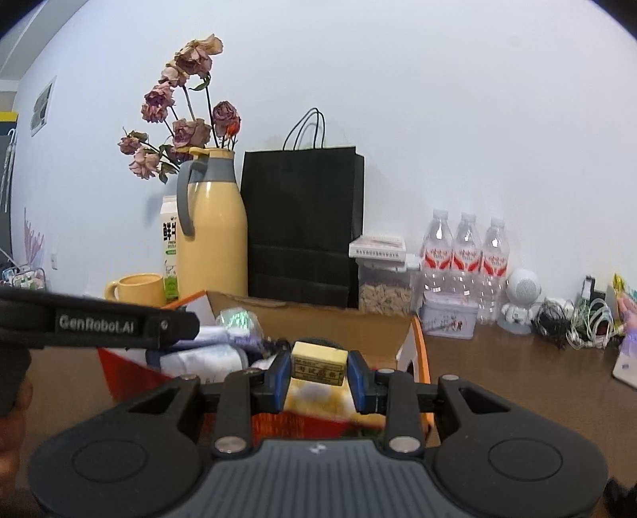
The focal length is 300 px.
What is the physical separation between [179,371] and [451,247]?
528mm

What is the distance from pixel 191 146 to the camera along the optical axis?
503 millimetres

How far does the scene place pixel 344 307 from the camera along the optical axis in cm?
56.2

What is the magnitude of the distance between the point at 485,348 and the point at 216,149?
58.7cm

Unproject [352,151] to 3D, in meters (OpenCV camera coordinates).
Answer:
(0.058, -0.244, 0.488)

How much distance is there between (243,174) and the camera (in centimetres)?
58.4

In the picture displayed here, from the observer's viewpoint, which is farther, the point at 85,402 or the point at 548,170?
the point at 548,170

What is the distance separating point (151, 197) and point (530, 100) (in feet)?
3.575

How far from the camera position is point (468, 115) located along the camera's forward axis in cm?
50.6

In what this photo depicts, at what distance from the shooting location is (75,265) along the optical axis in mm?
1045

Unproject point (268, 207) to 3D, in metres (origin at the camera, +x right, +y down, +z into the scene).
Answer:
(-0.104, -0.164, 0.584)

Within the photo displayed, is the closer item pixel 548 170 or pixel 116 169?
pixel 548 170

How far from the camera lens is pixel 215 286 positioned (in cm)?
49.5

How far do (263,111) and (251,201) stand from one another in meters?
0.265

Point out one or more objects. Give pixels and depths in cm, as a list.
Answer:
- small yellow block (317, 361): 14.3 cm

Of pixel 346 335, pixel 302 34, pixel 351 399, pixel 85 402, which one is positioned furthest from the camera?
pixel 302 34

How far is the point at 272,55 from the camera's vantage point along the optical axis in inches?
23.28

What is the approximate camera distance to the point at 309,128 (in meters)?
0.619
